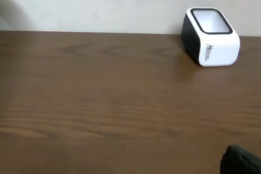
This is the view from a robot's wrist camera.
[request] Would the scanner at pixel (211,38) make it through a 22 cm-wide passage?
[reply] yes
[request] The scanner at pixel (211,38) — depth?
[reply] 0.467 m
